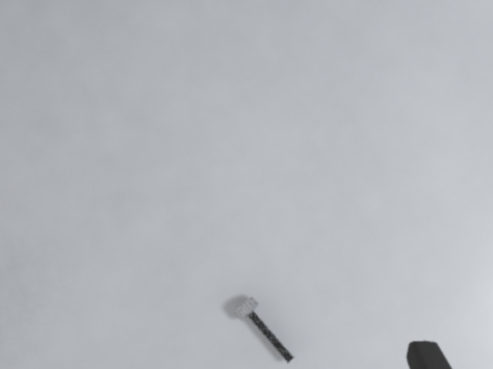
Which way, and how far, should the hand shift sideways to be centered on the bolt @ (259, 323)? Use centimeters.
Right 2.4 cm.

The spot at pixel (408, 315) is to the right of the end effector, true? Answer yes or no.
Yes.

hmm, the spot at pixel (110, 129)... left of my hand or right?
Left.

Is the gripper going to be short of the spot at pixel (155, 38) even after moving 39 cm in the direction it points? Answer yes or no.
No.

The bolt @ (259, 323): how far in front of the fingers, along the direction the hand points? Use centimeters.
13.5 cm.

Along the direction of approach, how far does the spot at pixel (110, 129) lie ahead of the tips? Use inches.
9.5 in.

